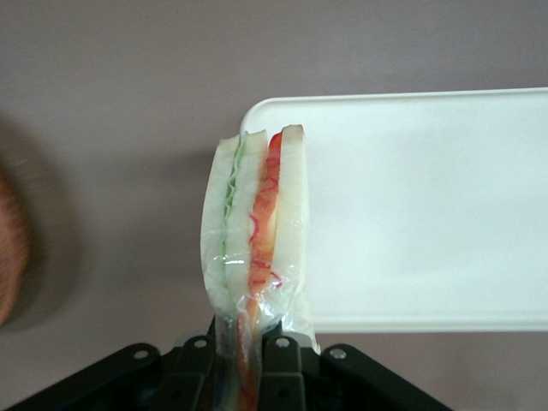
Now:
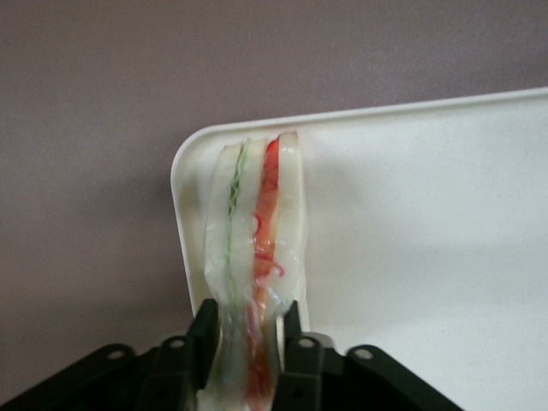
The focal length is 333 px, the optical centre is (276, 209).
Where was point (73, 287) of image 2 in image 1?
[165, 197]
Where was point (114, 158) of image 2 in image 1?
[204, 111]
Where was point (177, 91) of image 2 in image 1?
[252, 71]
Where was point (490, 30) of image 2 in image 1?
[437, 53]
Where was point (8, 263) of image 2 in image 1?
[118, 180]
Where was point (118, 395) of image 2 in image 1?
on the gripper
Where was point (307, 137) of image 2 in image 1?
[331, 106]
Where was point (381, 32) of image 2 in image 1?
[379, 48]
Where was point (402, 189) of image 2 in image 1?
[383, 141]
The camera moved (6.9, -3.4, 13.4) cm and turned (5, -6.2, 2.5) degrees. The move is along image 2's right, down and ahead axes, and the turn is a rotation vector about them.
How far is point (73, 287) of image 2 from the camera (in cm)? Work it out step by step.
In image 1: (165, 197)
Lens distortion: small
Corrected for the turn = (165, 197) rotated by (-5, 6.2, -2.5) degrees = (204, 230)
Shift in x = 204 - 73 = 131 px
Pixels from centre = 204 - 276 = -72 px
Depth = (focal length * move right - pixels from centre * move ahead) / shift = (333 * 6.9 - (-72) * 13.4) / 131 = (2297.7 - (-964.8)) / 131 = 3262.5 / 131 = 24.9 cm
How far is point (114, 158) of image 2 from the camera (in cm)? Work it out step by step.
In image 1: (204, 111)
Lens distortion: small
Corrected for the turn = (204, 111) rotated by (-5, 6.2, -2.5) degrees = (239, 146)
Shift in x = 239 - 114 = 125 px
Pixels from centre = 239 - 276 = -37 px
Depth = (focal length * move right - pixels from centre * move ahead) / shift = (333 * 6.9 - (-37) * 13.4) / 125 = (2297.7 - (-495.8)) / 125 = 2793.5 / 125 = 22.3 cm
